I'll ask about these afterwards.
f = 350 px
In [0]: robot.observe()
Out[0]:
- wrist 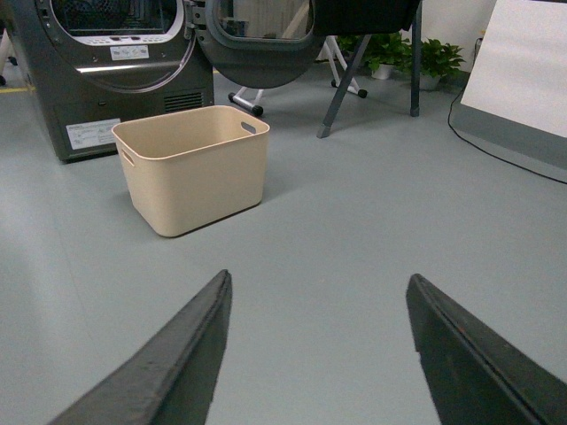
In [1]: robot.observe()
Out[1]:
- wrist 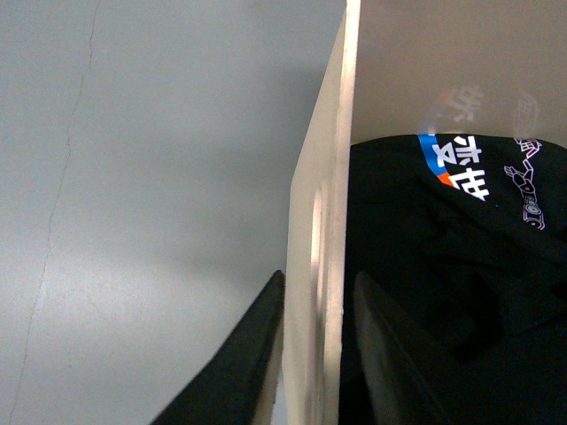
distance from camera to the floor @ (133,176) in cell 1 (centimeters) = 28.5
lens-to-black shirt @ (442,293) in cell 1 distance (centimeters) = 24.9
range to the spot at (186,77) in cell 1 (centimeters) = 29.9
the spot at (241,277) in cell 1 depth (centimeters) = 27.8
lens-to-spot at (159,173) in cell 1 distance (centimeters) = 28.7
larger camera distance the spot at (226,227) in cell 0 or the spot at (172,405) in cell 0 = spot at (226,227) in cell 0
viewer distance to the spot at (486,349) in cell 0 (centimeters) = 7.0
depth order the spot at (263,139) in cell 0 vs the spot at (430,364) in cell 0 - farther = spot at (263,139) in cell 0
